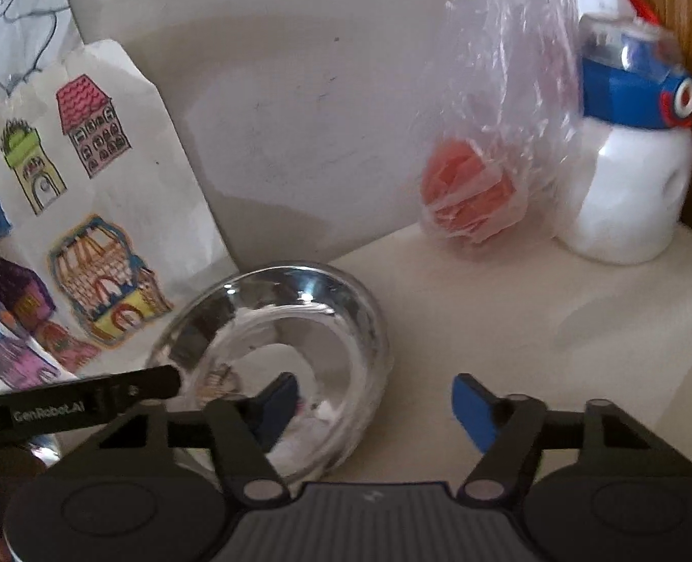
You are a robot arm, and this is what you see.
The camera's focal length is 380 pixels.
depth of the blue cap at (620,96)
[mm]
143
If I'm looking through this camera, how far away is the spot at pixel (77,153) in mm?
187
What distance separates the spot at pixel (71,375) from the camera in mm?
276
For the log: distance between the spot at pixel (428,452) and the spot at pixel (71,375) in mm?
317
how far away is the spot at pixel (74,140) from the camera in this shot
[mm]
182
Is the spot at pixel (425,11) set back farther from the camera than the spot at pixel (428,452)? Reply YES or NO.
YES
